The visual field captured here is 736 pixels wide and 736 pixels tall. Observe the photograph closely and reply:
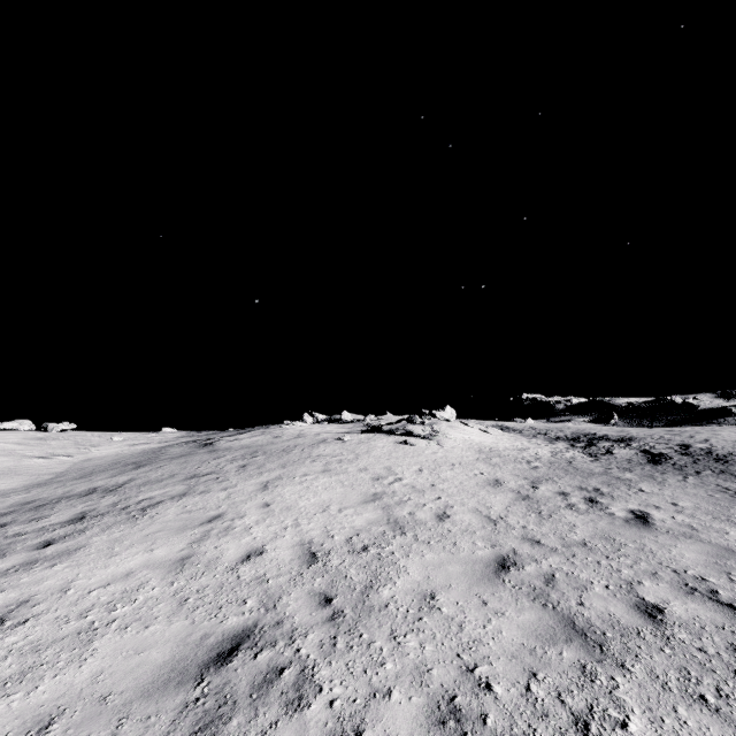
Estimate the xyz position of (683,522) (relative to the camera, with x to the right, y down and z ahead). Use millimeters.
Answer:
(6511, 3190, 7590)

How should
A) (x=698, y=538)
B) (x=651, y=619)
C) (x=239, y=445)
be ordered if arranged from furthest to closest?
(x=239, y=445) > (x=698, y=538) > (x=651, y=619)

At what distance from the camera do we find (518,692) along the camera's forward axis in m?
3.40

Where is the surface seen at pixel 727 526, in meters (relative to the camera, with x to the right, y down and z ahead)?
(7.14, 3.14, 7.31)

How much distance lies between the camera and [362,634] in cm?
430

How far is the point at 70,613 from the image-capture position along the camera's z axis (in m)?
4.88

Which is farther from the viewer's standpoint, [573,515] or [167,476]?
[167,476]

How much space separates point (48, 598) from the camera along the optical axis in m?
5.19

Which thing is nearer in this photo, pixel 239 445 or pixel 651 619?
pixel 651 619

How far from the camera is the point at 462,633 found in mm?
4273

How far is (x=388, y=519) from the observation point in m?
8.14

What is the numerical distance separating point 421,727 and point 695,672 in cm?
278

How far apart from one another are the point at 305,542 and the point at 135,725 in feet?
12.5

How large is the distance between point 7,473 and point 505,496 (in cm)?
1607

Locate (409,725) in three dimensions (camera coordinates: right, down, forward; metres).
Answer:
(0.35, 3.01, 3.10)

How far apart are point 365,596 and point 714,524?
7.37 m

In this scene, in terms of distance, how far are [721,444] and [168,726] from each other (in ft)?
72.3

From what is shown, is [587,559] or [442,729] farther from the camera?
[587,559]

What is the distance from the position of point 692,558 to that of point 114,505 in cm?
1200

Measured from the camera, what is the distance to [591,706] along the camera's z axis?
3.23 m

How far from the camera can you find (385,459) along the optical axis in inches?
532

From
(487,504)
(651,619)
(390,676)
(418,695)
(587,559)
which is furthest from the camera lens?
(487,504)

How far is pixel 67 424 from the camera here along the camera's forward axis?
71.8 feet
